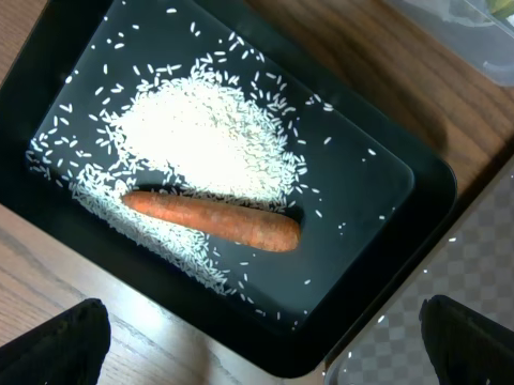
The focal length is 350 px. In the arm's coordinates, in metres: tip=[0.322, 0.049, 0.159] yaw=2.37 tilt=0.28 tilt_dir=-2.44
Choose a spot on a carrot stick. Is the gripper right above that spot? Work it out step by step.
Carrot stick: pixel (261, 229)
Going straight down, the gripper lands at: (255, 198)
Offset right in the picture ≈ 0.003 m
Offset up in the picture ≈ -0.018 m
Picture right, in the arm's axes = (cos(yaw), sin(yaw)) = (cos(2.37), sin(2.37)) = (-0.717, 0.697)
Picture up, in the arm's axes = (-sin(yaw), cos(yaw)) = (-0.697, -0.717)
Move = offset right · picture right + offset up · picture up = 0.003 · (-0.717, 0.697) + (-0.018) · (-0.697, -0.717) = (0.010, 0.015) m
New position = tip + move = (0.322, 0.049) + (0.010, 0.015) = (0.332, 0.064) m
Length of the move = √(0.010² + 0.015²) = 0.018 m
Lined up (within 0.02 m)? 0.018 < 0.02, so yes
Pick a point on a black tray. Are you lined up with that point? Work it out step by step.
Black tray: pixel (357, 261)
Going straight down, the gripper lands at: (255, 198)
Offset right in the picture ≈ 0.078 m
Offset up in the picture ≈ -0.048 m
Picture right, in the arm's axes = (cos(yaw), sin(yaw)) = (cos(2.37), sin(2.37)) = (-0.717, 0.697)
Picture up, in the arm's axes = (-sin(yaw), cos(yaw)) = (-0.697, -0.717)
Move = offset right · picture right + offset up · picture up = 0.078 · (-0.717, 0.697) + (-0.048) · (-0.697, -0.717) = (-0.022, 0.089) m
New position = tip + move = (0.322, 0.049) + (-0.022, 0.089) = (0.300, 0.138) m
Length of the move = √((-0.022)² + 0.089²) = 0.092 m
Lined up (within 0.02 m)? 0.092 ≥ 0.02, so no
